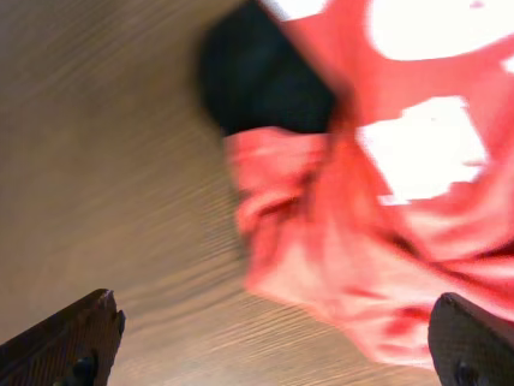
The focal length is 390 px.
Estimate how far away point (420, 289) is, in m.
0.192
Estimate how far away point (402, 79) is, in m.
0.171
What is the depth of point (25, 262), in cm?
27.6
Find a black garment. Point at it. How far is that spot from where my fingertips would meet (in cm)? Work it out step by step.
Where the fingertips would meet: pixel (273, 311), depth ≈ 9.5 cm
Black garment: pixel (262, 89), depth ≈ 21.5 cm
Forward = object depth − fingertip depth = 21.5 − 9.5 = 12.0 cm
Right of the fingertips ≈ -0.6 cm
Down from the fingertips ≈ -7.8 cm
Distance = √(forward² + right² + down²) = √(12.0² + (-0.6)² + (-7.8)²) = 14.3 cm
